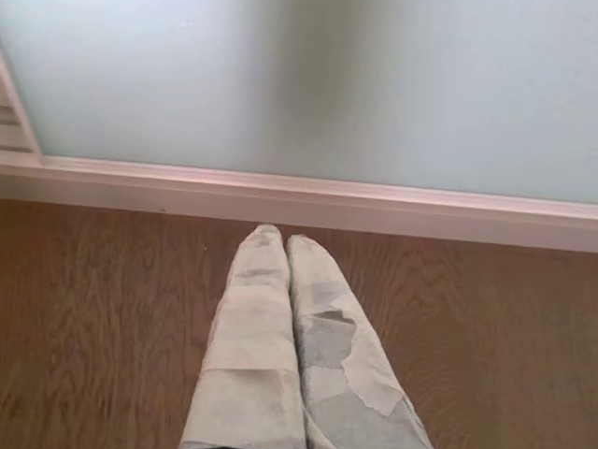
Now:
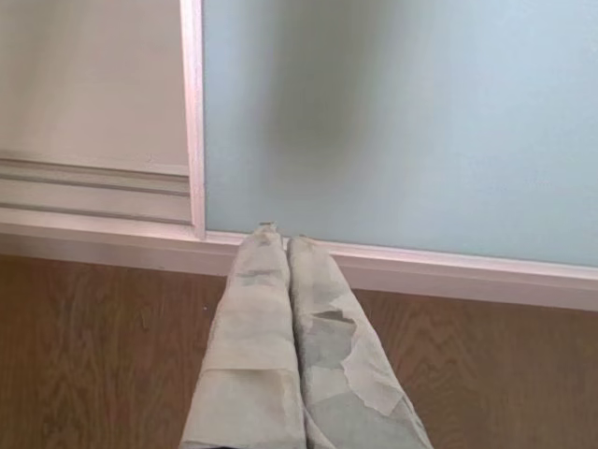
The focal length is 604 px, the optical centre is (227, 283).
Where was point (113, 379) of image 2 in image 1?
[117, 313]
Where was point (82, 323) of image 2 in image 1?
[87, 262]
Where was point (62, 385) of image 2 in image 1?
[68, 319]
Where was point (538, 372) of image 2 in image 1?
[524, 308]
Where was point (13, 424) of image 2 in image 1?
[22, 354]
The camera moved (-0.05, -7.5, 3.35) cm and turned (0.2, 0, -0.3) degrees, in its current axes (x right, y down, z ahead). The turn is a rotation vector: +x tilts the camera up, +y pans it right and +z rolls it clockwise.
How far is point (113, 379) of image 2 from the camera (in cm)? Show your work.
In image 1: (117, 313)
Lens distortion: small
With the camera's turn undone = (117, 313) rotated by (-0.2, 0, 0.3) degrees = (117, 315)
Shift in y = 315 - 379 = -64 px
Pixels from centre = 315 - 283 = 32 px
Depth = (focal length * move down - pixels from centre * move ahead) / shift = (604 * (-7.5) - 32 * 3.35) / (-64) = (-4530 - 107.2) / (-64) = -4637.2 / (-64) = 72.5 cm
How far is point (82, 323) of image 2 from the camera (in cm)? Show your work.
In image 1: (87, 262)
Lens distortion: small
With the camera's turn undone = (87, 262) rotated by (-0.2, 0, 0.3) degrees = (87, 263)
Shift in y = 263 - 323 = -60 px
Pixels from centre = 263 - 283 = -20 px
Depth = (focal length * move down - pixels from centre * move ahead) / shift = (604 * (-7.5) - (-20) * 3.35) / (-60) = (-4530 - (-67)) / (-60) = -4463 / (-60) = 74.4 cm
